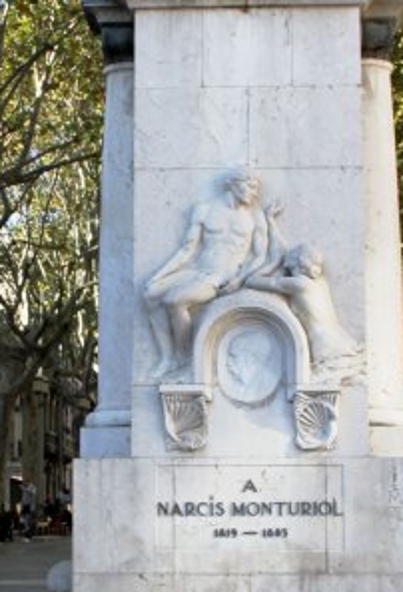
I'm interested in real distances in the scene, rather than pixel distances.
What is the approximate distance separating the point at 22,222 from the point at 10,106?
37.2 feet

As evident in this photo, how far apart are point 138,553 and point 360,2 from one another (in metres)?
4.12

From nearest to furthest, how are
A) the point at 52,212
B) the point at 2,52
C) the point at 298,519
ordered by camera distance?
the point at 298,519
the point at 2,52
the point at 52,212

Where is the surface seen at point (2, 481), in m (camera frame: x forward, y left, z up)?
(44.98, 5.26, -4.90)

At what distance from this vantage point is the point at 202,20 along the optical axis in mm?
11863

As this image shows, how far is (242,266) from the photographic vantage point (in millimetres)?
11418

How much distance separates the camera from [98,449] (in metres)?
12.0

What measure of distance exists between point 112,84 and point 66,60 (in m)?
18.0

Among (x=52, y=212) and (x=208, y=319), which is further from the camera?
(x=52, y=212)

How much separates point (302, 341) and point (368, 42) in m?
2.54

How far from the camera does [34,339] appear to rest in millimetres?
43143

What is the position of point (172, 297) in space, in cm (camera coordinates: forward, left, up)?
(1132, 19, -1)

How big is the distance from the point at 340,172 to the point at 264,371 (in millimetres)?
1486

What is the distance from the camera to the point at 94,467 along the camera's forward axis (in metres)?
11.3

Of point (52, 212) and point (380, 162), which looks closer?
point (380, 162)

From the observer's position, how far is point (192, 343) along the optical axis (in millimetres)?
11369

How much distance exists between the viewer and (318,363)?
11328 mm

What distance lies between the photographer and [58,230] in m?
44.3

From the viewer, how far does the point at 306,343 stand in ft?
37.1

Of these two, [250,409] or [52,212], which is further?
[52,212]

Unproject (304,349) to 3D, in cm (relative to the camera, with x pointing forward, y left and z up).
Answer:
(1129, -69, -36)

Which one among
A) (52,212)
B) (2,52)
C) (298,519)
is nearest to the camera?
(298,519)

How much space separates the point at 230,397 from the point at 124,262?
1.51 meters
